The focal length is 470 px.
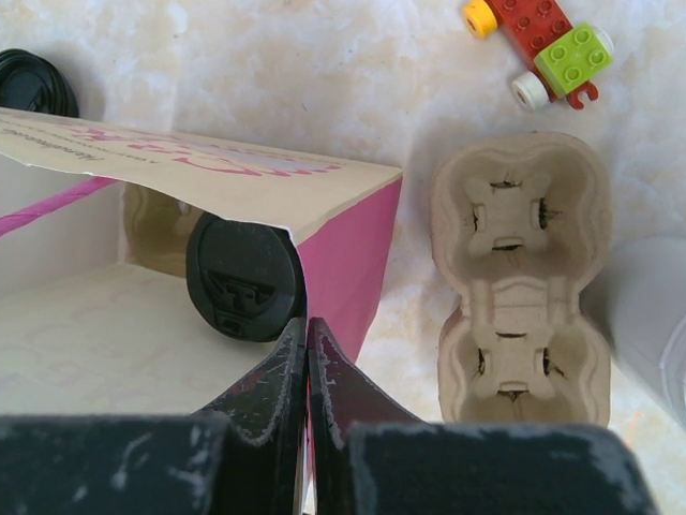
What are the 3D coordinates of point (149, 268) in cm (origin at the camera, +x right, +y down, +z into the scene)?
(-15.9, 0.9, 37.2)

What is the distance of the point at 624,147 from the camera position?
1.137 ft

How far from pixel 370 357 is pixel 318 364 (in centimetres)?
30.9

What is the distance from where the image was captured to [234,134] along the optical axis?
15.53 inches

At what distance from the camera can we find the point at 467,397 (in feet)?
1.081

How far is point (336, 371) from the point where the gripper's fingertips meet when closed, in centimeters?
5.3

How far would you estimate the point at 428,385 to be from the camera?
0.397 meters

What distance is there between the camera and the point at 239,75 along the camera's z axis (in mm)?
387

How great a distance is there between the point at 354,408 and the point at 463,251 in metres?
0.263

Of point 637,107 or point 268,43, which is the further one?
point 268,43

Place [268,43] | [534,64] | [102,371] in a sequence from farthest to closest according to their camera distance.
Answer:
[268,43], [534,64], [102,371]

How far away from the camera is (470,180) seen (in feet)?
1.052

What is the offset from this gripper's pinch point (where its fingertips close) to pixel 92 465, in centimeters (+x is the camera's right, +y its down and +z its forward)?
(-0.6, -0.7, -11.8)

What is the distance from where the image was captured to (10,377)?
8.26 inches

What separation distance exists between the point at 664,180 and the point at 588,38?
0.406 feet

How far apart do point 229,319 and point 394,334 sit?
171 mm

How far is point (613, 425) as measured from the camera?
1.230 ft

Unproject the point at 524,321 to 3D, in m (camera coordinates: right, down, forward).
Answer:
(0.117, 0.041, 0.305)

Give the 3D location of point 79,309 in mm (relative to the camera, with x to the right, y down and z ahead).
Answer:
(-165, 33, 282)

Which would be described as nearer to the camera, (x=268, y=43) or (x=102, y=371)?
(x=102, y=371)

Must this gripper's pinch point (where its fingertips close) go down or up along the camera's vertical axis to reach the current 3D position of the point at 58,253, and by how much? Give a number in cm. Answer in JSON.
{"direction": "up", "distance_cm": 2.4}

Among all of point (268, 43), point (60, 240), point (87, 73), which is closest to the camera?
point (60, 240)

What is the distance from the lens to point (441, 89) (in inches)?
14.24

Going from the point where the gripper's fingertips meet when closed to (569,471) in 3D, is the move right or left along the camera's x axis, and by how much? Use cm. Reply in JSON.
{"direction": "right", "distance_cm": 2.7}

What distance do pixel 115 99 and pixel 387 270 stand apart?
0.946 feet

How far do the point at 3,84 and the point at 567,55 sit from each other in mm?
468
